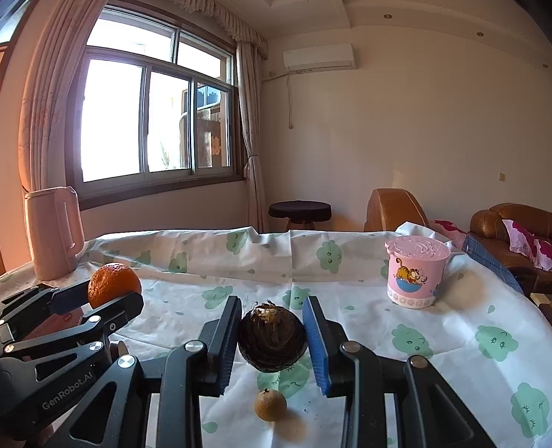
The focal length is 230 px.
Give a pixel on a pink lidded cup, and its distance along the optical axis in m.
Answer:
(416, 274), 0.260 m

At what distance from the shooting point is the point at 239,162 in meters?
2.375

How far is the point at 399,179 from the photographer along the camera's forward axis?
2099 millimetres

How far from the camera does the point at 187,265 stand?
41.2 cm

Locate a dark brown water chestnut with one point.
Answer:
[272, 340]

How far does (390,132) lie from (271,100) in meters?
1.378

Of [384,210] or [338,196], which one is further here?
[338,196]

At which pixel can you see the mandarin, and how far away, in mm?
(114,283), 128 mm

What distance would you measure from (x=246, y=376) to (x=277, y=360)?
4.66 inches

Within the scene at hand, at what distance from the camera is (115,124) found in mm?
1153

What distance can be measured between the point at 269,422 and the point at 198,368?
12.7 cm

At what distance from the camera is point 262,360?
0.096m

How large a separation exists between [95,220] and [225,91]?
1.817 m

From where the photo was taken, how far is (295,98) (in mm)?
2346

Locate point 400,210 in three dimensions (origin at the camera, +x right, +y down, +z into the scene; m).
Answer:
(0.704, -0.088, 1.169)

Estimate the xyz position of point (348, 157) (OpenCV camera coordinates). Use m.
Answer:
(0.762, -0.713, 2.271)

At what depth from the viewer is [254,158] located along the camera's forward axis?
92.75 inches

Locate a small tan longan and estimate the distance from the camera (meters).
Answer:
[270,405], 0.132 meters

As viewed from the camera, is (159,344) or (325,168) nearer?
(159,344)

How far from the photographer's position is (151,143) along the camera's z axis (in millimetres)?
1459

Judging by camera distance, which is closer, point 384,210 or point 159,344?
point 159,344
